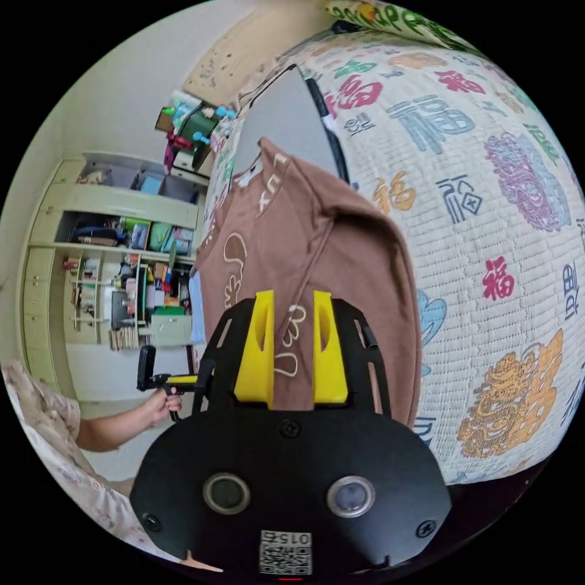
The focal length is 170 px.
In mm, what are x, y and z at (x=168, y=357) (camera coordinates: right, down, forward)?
(-2732, 1275, 3059)

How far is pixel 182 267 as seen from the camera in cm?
286.5

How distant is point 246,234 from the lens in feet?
1.95

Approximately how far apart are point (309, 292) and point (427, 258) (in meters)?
0.24

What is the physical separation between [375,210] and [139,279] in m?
3.60

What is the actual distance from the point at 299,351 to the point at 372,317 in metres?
0.18

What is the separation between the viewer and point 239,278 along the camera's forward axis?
594mm

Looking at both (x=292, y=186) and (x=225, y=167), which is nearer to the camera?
(x=292, y=186)

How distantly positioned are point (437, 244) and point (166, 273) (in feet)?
11.79

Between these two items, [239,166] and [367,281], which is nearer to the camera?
[367,281]

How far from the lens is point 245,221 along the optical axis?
23.99 inches

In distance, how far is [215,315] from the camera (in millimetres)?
721

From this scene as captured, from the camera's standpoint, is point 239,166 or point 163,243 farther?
point 163,243

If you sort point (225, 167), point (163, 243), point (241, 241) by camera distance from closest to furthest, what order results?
point (241, 241), point (225, 167), point (163, 243)

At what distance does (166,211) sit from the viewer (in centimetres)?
247.6

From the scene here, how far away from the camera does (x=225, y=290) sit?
2.189ft

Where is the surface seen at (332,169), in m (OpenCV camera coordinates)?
(0.095, -0.316, 0.343)

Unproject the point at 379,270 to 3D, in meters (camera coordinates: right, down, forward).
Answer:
(0.153, -0.050, 0.282)

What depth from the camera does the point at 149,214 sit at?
2.24 metres

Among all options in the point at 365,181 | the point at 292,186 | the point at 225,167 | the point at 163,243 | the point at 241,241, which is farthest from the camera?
the point at 163,243

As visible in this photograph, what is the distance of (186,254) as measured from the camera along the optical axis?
303.0 centimetres

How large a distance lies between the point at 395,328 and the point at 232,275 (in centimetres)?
57.3

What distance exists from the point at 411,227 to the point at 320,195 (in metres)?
0.20
